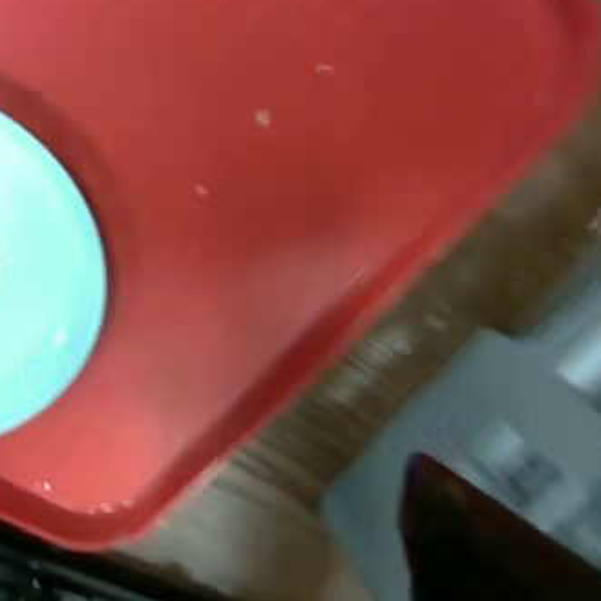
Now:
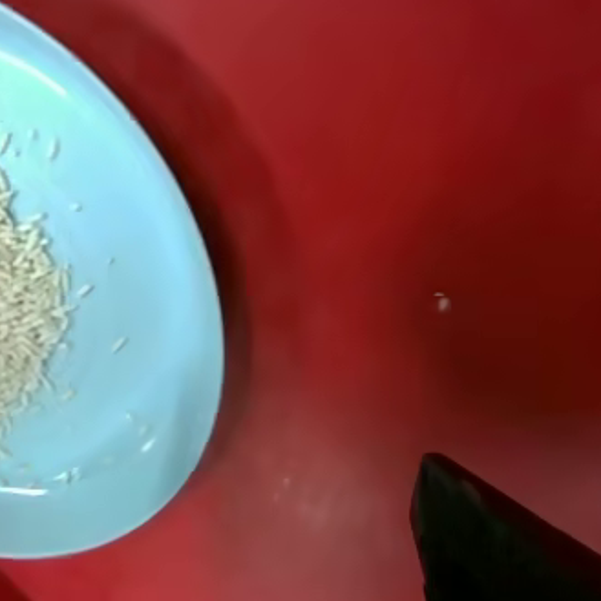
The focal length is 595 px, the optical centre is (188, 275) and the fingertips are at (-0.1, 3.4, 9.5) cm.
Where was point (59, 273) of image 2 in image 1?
out of view
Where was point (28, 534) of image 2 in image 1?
out of view
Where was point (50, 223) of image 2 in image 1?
out of view
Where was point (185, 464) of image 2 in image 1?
[87, 343]
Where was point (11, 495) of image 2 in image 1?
out of view
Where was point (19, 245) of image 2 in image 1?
out of view
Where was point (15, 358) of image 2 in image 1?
out of view
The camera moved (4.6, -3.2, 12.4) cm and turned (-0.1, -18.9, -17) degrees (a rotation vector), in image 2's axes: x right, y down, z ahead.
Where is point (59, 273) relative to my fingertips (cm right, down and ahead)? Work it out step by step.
In image 1: out of view, so can't triangulate
Depth ~ 16.8 cm
Right of the camera = (x - centre x) * depth / focal length = (59 - 188) * 16.8 / 595 = -3.6 cm
Down from the camera = (y - centre y) * depth / focal length = (273 - 275) * 16.8 / 595 = -0.1 cm
Offset = (right, down, depth) - fingertips = (-3.6, -0.1, 16.8) - (-0.1, 3.4, 9.5) = (-3.5, -3.5, 7.3) cm
Would the fingertips close on that exact spot? no
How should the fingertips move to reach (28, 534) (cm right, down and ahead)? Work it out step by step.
In image 1: out of view, so can't triangulate
Depth ~ 20.2 cm
Right of the camera = (x - centre x) * depth / focal length = (28 - 188) * 20.2 / 595 = -5.4 cm
Down from the camera = (y - centre y) * depth / focal length = (534 - 275) * 20.2 / 595 = 8.8 cm
Offset = (right, down, depth) - fingertips = (-5.4, 8.8, 20.2) - (-0.1, 3.4, 9.5) = (-5.3, 5.4, 10.7) cm
Would the fingertips close on that exact spot? no
